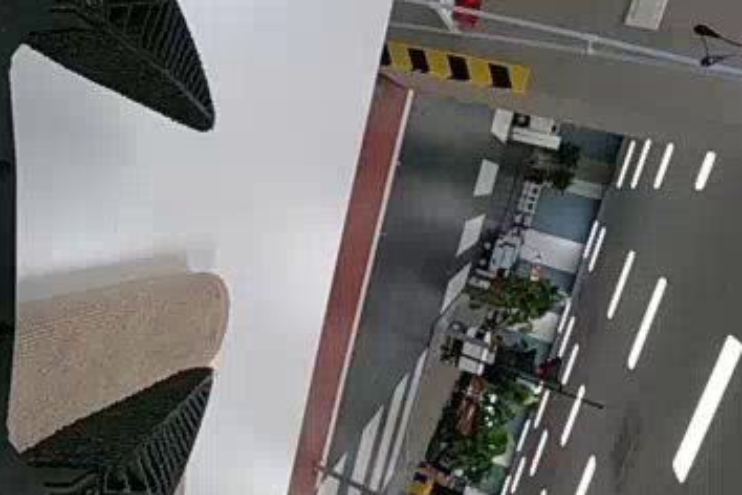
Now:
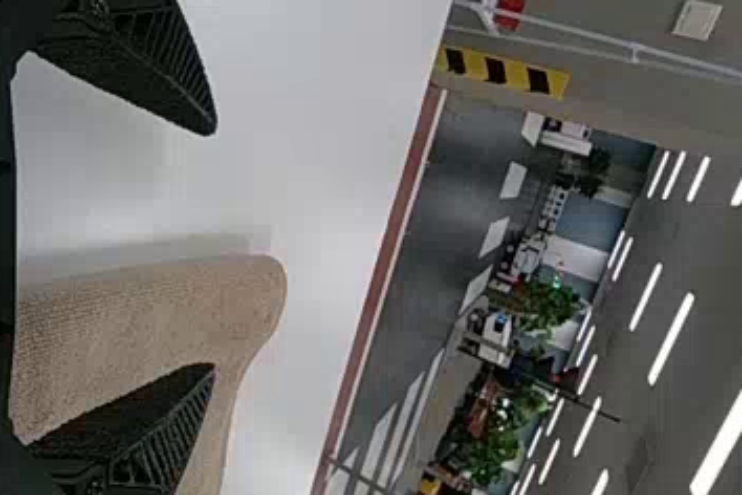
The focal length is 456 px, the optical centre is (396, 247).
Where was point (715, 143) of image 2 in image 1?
[677, 129]
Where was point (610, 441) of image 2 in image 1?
[595, 428]
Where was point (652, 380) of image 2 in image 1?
[632, 365]
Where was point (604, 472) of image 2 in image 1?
[591, 459]
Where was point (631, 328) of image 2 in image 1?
[609, 316]
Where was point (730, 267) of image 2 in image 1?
[698, 249]
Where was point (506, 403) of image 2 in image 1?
[493, 399]
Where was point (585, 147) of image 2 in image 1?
[555, 141]
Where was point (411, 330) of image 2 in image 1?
[393, 331]
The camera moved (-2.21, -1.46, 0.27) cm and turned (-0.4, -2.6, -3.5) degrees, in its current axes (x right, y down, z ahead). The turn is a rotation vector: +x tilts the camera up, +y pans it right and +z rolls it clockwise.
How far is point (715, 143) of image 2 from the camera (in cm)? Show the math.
Match in image 1: (677, 129)
Lens distortion: small
With the camera's turn undone = (677, 129) rotated by (0.4, 2.6, 3.5) degrees = (714, 141)
Parallax in y = 141 − 143 = -2 px, too small to triangulate
Depth by eye ≈ 192.4 cm
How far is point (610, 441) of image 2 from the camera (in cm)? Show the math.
Match in image 1: (595, 428)
Lens distortion: small
With the camera's turn undone = (595, 428) rotated by (0.4, 2.6, 3.5) degrees = (608, 441)
Parallax in x = 608 − 610 = -2 px, too small to triangulate
Depth by eye ≈ 641.9 cm
